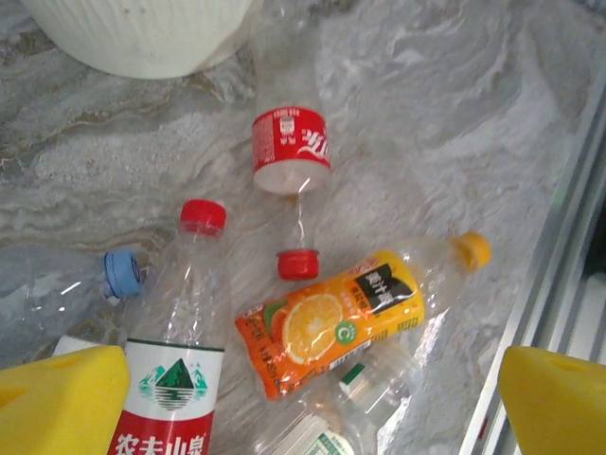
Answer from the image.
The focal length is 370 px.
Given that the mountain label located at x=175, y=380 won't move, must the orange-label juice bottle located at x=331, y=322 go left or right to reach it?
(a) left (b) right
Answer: (a)
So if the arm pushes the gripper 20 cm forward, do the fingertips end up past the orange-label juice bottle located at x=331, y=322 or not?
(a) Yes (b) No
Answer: (a)
